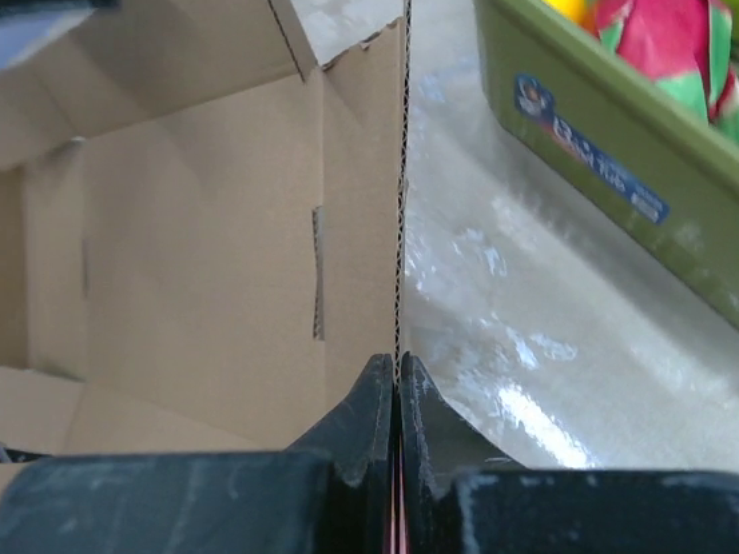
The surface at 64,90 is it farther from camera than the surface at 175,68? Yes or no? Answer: Yes
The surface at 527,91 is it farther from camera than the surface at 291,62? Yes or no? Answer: Yes
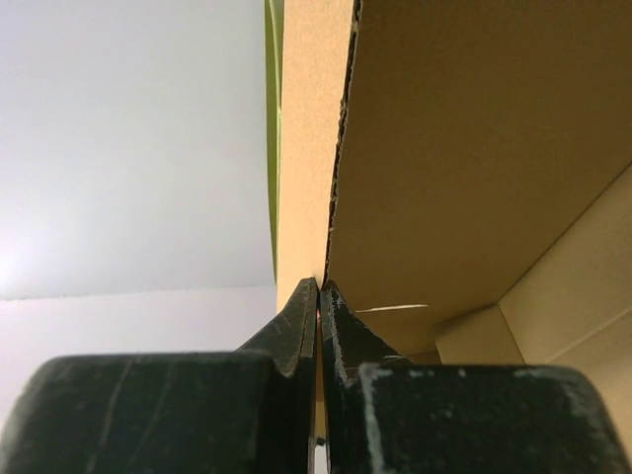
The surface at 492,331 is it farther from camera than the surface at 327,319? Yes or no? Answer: Yes
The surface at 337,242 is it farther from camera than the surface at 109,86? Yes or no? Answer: No
